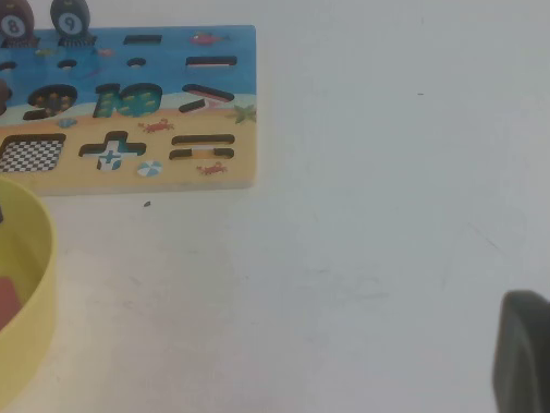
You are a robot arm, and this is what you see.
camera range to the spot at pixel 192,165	36.5 cm.
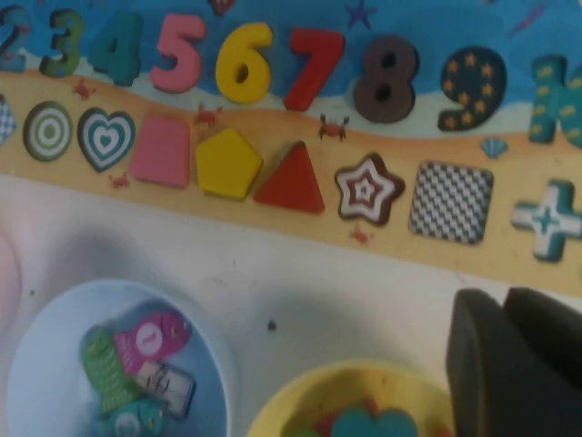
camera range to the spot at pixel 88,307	30.3 cm.
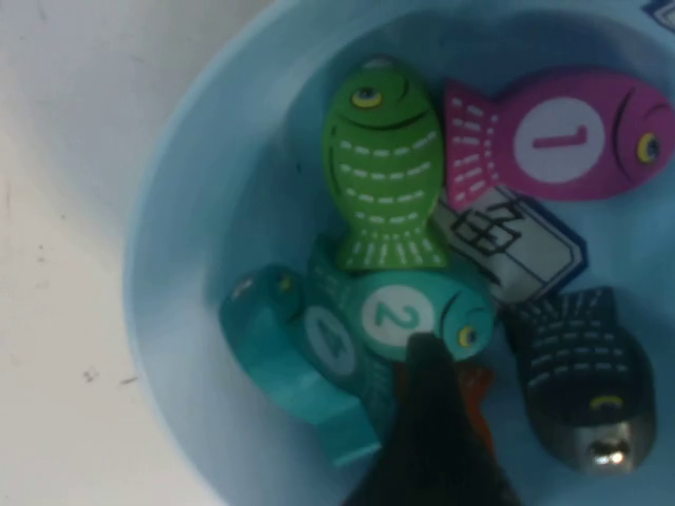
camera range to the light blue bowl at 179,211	11.1 cm.
